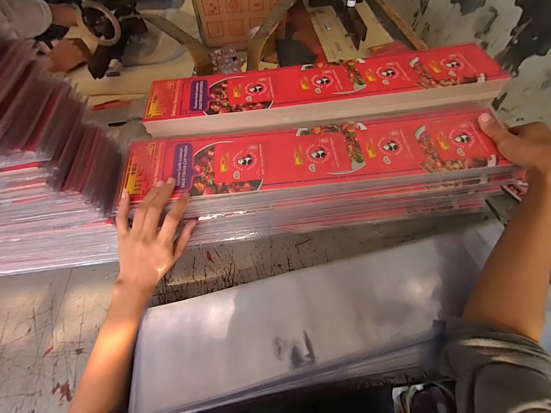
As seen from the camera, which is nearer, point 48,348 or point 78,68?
point 48,348

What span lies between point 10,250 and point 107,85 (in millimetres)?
531

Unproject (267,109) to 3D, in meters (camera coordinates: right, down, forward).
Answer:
(-0.012, -0.144, 0.358)

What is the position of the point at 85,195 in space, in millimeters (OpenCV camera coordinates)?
(-221, -13, 280)

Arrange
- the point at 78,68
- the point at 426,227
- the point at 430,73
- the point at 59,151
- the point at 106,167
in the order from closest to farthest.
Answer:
the point at 59,151
the point at 106,167
the point at 430,73
the point at 426,227
the point at 78,68

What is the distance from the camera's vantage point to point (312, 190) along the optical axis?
0.340m

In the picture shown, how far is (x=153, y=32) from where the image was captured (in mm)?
779

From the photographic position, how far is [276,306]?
34.6 centimetres

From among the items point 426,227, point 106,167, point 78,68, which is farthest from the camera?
point 78,68

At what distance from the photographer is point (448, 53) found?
41.3 cm

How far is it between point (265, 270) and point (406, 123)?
32.4 centimetres

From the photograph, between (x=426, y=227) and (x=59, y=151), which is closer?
(x=59, y=151)

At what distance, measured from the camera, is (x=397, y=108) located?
1.227ft

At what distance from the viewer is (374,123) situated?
377 mm

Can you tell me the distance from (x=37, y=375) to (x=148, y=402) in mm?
196

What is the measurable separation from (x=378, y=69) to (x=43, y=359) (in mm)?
679

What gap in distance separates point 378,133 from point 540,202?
0.206 meters

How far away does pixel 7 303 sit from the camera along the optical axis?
1.289ft

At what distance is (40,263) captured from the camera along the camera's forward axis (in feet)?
1.284

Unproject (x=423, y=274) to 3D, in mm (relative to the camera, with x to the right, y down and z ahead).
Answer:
(221, 102, 360)

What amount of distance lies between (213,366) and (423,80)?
0.510 metres

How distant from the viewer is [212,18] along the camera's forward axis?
68.5 centimetres

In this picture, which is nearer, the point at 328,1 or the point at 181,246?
the point at 181,246
